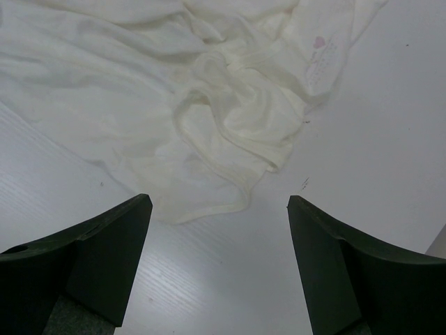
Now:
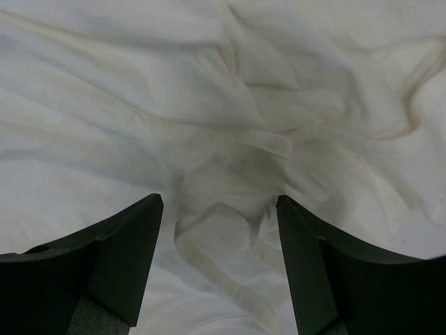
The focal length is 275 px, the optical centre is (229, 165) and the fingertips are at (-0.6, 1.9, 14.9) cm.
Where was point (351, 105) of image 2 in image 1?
[248, 39]
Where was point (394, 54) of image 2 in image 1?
[267, 21]
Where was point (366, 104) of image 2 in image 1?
[253, 34]
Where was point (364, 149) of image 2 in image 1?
[260, 60]
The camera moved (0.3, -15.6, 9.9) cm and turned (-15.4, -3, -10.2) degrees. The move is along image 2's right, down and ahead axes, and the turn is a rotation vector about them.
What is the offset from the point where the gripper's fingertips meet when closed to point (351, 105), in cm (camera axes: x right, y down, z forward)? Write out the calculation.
Same point in image 1: (248, 39)
Lens distortion: small
With the camera's turn undone = (248, 39) rotated by (15.4, 3, 10.2) degrees = (301, -59)
Disparity in y = -59 - 105 = -164 px
Pixels from centre = -59 - 165 = -224 px
Depth = (focal length × move down - pixels from centre × move ahead) / disparity = (275 × (-15.6) - (-224) × 9.9) / (-164) = (-4290 - (-2217.6)) / (-164) = -2072.4 / (-164) = 12.6 cm
Right of the camera = (x - centre x) × depth / focal length = (351 - 229) × 12.6 / 275 = 5.6 cm
Down from the camera = (y - centre y) × depth / focal length = (105 - 165) × 12.6 / 275 = -2.7 cm
From the fingertips = (right, down, depth) - fingertips = (5.6, -2.7, 12.6) - (-0.6, 1.9, 14.9) = (6.2, -4.6, -2.3) cm
Between the fingers? no
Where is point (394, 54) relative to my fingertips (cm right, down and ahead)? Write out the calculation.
Same point in image 1: (267, 21)
Lens distortion: small
With the camera's turn undone = (267, 21) rotated by (15.4, 3, 10.2) degrees = (329, -81)
Disparity in y = -81 - 54 = -135 px
Pixels from centre = -81 - 165 = -246 px
Depth = (focal length × move down - pixels from centre × move ahead) / disparity = (275 × (-15.6) - (-246) × 9.9) / (-135) = (-4290 - (-2435.4)) / (-135) = -1854.6 / (-135) = 13.7 cm
Right of the camera ≈ 8.4 cm
Down from the camera ≈ -5.6 cm
From the fingertips = (right, down, depth) - fingertips = (8.4, -5.6, 13.7) - (-0.6, 1.9, 14.9) = (9.0, -7.5, -1.2) cm
Between the fingers? no
